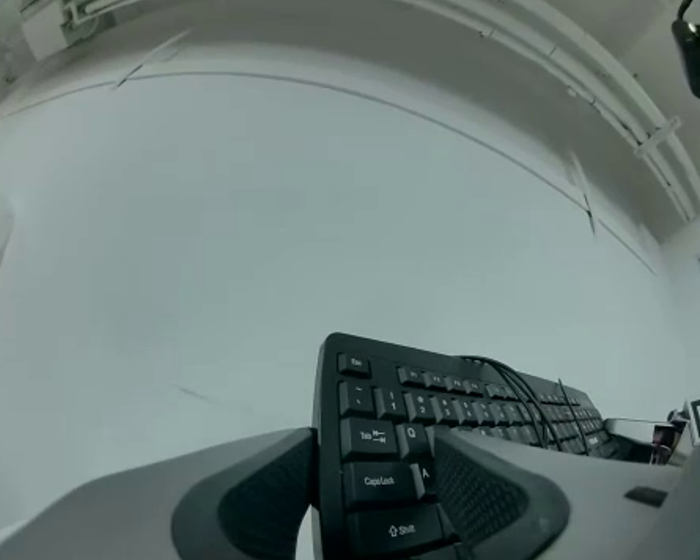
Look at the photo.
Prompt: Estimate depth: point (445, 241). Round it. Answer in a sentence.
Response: It's roughly 0.62 m from the lens.

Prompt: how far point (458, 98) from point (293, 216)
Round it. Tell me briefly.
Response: Looks like 1.17 m.

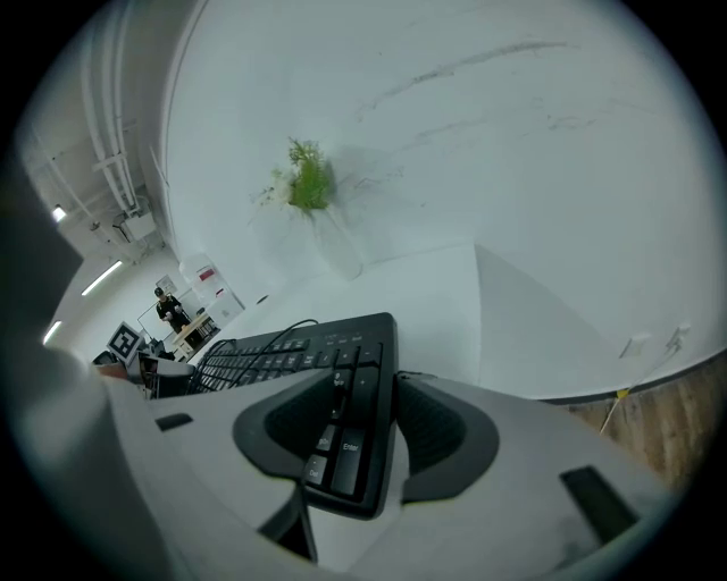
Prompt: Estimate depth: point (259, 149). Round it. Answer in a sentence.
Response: It's roughly 0.38 m from the lens.

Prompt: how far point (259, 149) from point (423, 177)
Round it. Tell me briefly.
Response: Looks like 0.47 m.

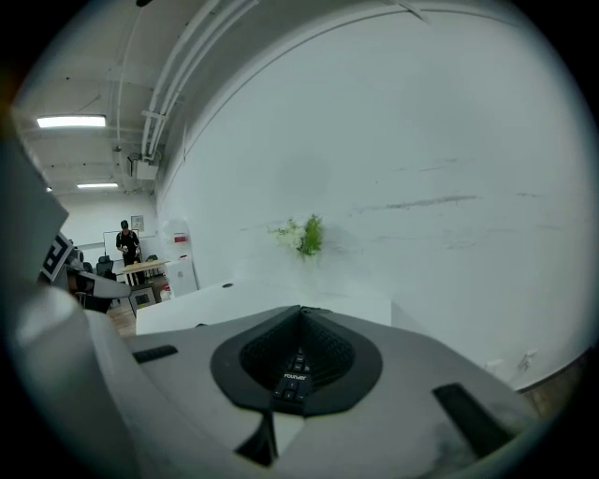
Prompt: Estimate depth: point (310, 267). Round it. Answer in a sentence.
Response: It's roughly 0.57 m from the lens.

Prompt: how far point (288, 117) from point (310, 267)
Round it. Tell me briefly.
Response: Looks like 0.69 m.

